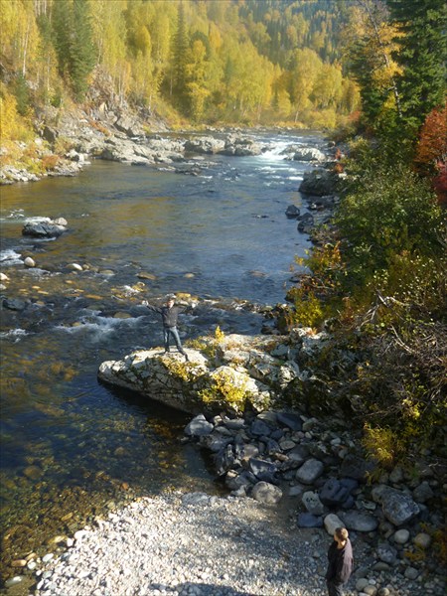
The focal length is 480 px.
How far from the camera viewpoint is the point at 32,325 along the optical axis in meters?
21.0

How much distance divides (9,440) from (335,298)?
1269 centimetres

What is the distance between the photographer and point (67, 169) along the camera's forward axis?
5591 centimetres

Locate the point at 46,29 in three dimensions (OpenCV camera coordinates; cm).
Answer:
(-2920, -4425, 7925)

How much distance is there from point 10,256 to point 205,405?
19135 millimetres

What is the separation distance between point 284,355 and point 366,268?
5.02m

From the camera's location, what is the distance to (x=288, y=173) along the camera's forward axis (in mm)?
62062

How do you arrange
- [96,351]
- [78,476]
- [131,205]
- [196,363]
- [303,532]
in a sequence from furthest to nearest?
1. [131,205]
2. [96,351]
3. [196,363]
4. [78,476]
5. [303,532]

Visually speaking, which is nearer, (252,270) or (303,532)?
(303,532)

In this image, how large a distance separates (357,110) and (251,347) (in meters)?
71.3

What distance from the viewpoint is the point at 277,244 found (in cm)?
3425

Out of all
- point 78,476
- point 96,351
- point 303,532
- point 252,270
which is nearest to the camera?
point 303,532

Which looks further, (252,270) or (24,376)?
(252,270)

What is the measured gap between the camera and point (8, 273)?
26469mm

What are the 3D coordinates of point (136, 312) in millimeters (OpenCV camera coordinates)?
(-4109, 681, 22750)

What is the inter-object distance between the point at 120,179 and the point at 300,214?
75.4 feet

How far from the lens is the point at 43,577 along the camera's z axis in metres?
9.95

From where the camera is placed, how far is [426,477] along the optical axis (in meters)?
11.3

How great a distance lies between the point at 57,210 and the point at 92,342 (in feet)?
77.3

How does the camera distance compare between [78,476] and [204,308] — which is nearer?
[78,476]

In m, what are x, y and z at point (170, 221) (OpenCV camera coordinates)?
(-4.31, -6.24, 39.03)

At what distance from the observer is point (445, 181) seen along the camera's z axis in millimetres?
22500

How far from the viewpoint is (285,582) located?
31.0ft
